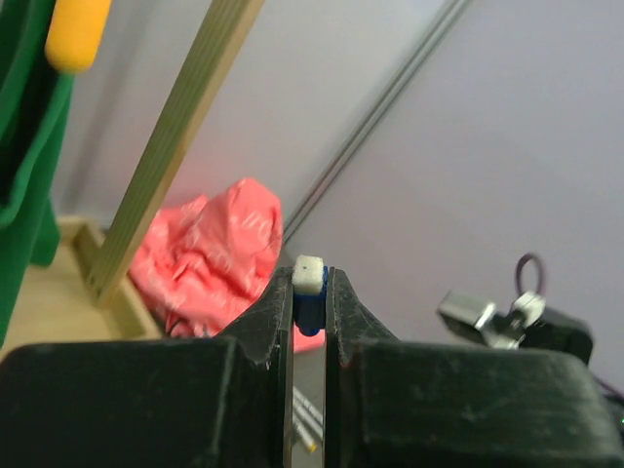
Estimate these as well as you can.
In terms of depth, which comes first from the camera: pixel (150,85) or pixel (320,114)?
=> The closer one is pixel (150,85).
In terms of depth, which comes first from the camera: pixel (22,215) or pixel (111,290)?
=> The closer one is pixel (22,215).
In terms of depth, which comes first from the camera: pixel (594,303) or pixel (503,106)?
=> The closer one is pixel (594,303).
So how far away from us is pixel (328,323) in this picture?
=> Around 3.8 inches.
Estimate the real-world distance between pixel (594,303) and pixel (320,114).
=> It's about 23.3 inches.
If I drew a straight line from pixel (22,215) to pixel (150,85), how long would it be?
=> Around 14.1 inches.
